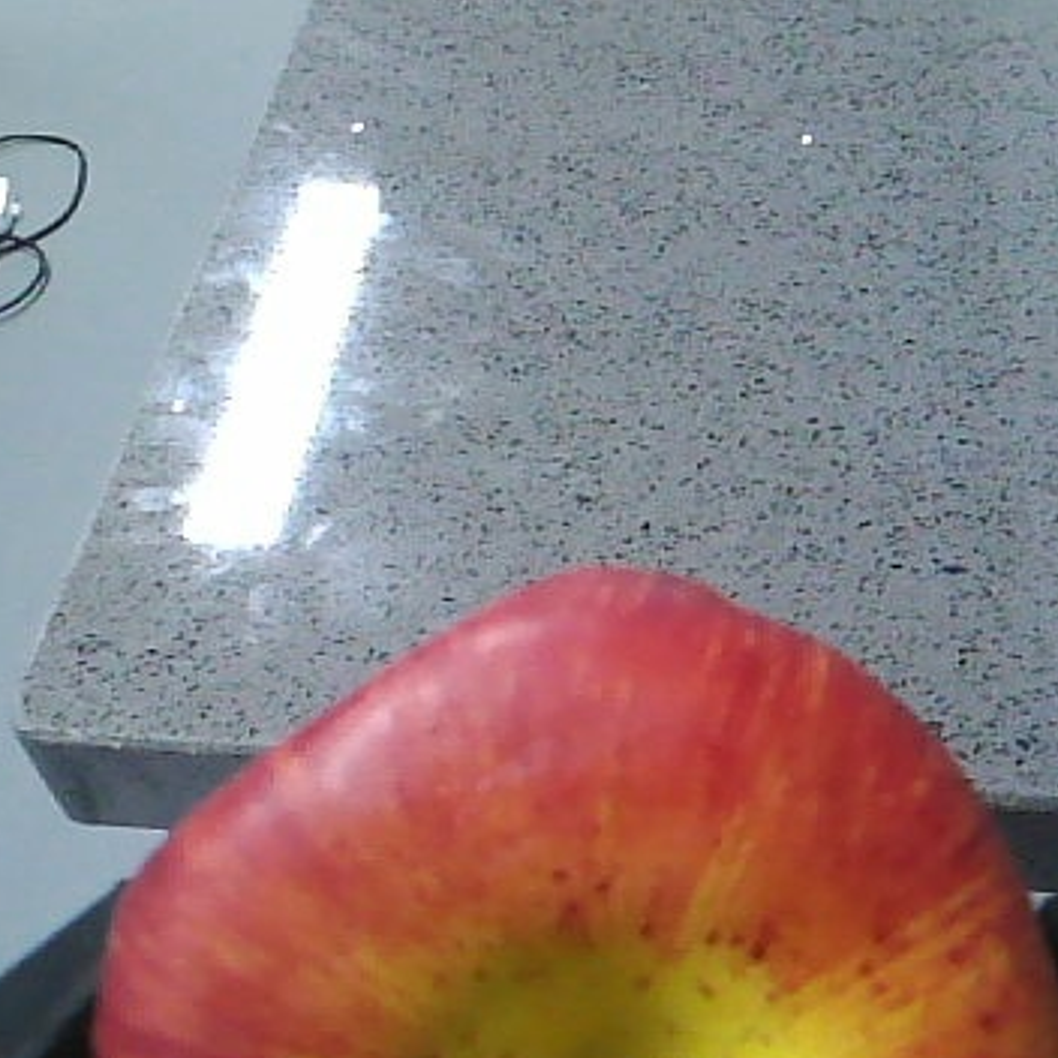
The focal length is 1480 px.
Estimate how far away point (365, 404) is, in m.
0.411
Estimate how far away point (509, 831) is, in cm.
9.2
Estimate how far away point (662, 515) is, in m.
0.380
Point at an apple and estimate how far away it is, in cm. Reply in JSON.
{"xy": [599, 999], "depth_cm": 9.3}
